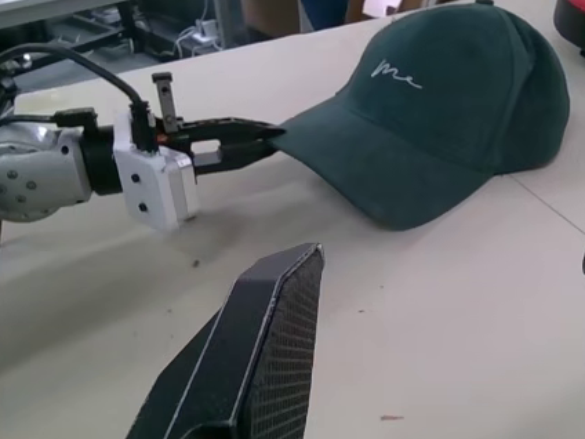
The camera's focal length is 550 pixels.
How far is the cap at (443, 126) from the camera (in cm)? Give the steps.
True span ≈ 15.1 cm
Edge pixels: (367, 48), (490, 175)
Apparent span = √((490 - 367)² + (175 - 48)²) = 177 px
Distance from the camera = focal length × true span / apparent span = 550 × 15.1 / 177 = 46.9 cm
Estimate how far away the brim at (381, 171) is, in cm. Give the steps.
True span ≈ 15.2 cm
Edge pixels: (286, 122), (451, 207)
Apparent span = √((451 - 286)² + (207 - 122)²) = 186 px
Distance from the camera = focal length × true span / apparent span = 550 × 15.2 / 186 = 44.9 cm
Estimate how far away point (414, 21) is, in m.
0.464
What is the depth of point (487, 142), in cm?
46.4
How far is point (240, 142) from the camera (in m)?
0.407
